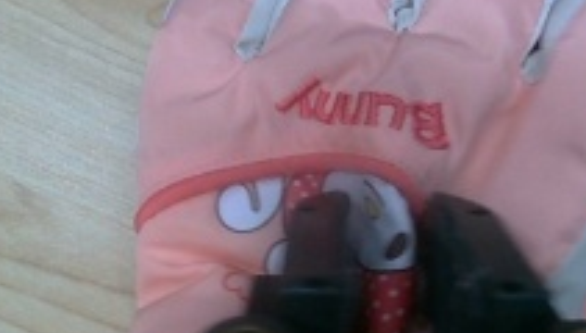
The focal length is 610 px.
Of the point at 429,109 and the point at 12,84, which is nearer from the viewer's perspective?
the point at 429,109

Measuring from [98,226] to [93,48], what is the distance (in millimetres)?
45

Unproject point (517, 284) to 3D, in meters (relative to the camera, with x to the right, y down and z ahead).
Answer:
(0.028, 0.015, 0.072)

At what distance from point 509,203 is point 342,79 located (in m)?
0.035

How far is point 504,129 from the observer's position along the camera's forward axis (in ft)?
0.341

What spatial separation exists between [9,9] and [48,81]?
23 millimetres

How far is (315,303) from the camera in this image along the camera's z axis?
7.3 centimetres

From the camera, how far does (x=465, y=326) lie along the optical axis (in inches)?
2.95

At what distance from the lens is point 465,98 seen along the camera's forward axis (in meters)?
0.102

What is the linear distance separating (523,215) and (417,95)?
0.088ft

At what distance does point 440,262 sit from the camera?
0.087 meters

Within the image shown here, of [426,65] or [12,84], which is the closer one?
[426,65]

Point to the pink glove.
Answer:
(406, 40)

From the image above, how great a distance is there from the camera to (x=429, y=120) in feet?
0.330

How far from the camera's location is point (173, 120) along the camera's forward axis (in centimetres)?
10.6

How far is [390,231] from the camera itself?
0.097 metres

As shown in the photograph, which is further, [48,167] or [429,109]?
[48,167]

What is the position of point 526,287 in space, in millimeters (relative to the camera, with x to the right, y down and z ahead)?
(29, 15, 72)
